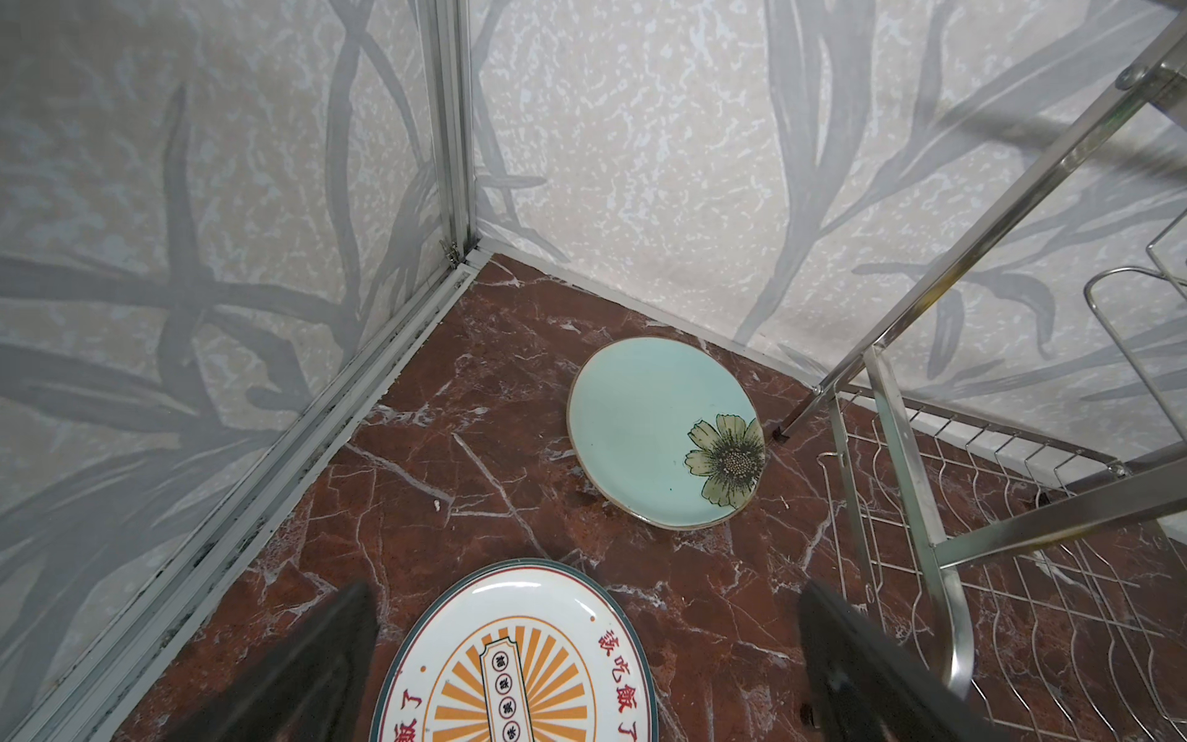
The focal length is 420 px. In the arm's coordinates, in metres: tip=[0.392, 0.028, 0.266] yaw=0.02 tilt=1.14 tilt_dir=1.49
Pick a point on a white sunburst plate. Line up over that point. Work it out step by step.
White sunburst plate: pixel (521, 663)
Going straight down, the gripper lands at: (516, 684)
Gap right in the picture ~ 0.003 m
Gap up in the picture ~ 0.011 m
Picture right, in the arm's axes = (cos(yaw), sin(yaw)) = (cos(0.02), sin(0.02)) = (1.000, 0.020)
Picture up, in the arm's axes = (-sin(yaw), cos(yaw)) = (-0.020, 1.000)
Move = gap right * picture right + gap up * picture up = 0.003 * (1.000, 0.020) + 0.011 * (-0.020, 1.000) = (0.003, 0.011) m
Target = tip + move = (0.392, 0.028) + (0.003, 0.011) = (0.395, 0.039) m
Length of the move = sqrt(0.003**2 + 0.011**2) = 0.011 m
Lined up before the move (within 0.02 m)? 0.011 < 0.02, so yes
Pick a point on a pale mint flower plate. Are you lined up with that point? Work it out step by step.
Pale mint flower plate: pixel (665, 431)
Going straight down, the gripper lands at: (516, 684)
Gap right in the picture ~ 0.130 m
Gap up in the picture ~ 0.194 m
Picture right, in the arm's axes = (cos(yaw), sin(yaw)) = (cos(0.02), sin(0.02)) = (1.000, 0.020)
Picture up, in the arm's axes = (-sin(yaw), cos(yaw)) = (-0.020, 1.000)
Move = gap right * picture right + gap up * picture up = 0.130 * (1.000, 0.020) + 0.194 * (-0.020, 1.000) = (0.126, 0.197) m
Target = tip + move = (0.392, 0.028) + (0.126, 0.197) = (0.518, 0.225) m
Length of the move = sqrt(0.126**2 + 0.197**2) = 0.234 m
Lined up (within 0.02 m)? 0.234 >= 0.02, so no
